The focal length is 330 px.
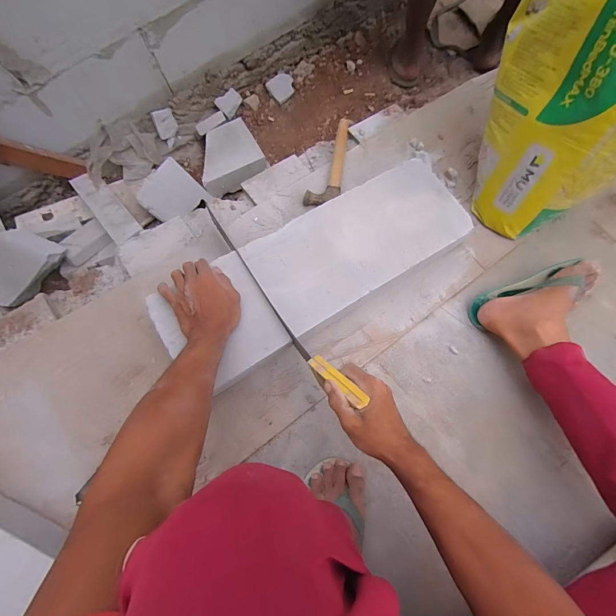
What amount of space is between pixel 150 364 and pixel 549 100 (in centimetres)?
79.2

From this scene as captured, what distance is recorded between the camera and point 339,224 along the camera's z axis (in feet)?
1.966

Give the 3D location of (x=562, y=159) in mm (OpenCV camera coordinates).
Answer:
(416, -243, 543)

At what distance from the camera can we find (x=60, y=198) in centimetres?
94.9

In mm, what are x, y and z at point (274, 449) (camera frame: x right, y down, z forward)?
(-56, 239, 560)

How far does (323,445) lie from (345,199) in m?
0.442

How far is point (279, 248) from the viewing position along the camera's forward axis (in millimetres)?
583

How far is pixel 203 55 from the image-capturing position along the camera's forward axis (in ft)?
2.941

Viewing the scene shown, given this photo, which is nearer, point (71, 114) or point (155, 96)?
point (71, 114)

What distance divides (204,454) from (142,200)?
2.106 feet

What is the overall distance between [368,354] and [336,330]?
0.072 meters

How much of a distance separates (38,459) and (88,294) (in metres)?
0.295

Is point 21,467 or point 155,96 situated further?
point 155,96

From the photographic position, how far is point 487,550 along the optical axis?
0.325 m

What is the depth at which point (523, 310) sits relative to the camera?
0.569 m

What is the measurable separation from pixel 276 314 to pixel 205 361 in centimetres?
15.4

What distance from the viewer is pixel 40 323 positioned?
0.599 metres

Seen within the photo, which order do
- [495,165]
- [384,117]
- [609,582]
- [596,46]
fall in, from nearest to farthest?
[609,582]
[596,46]
[495,165]
[384,117]

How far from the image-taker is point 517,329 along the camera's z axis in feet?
1.841

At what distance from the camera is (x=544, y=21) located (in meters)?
0.510

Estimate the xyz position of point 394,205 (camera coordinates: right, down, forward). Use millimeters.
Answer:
(163, -193, 626)

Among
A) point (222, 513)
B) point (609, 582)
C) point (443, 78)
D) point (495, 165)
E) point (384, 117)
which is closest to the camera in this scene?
point (222, 513)

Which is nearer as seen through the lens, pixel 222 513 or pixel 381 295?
pixel 222 513
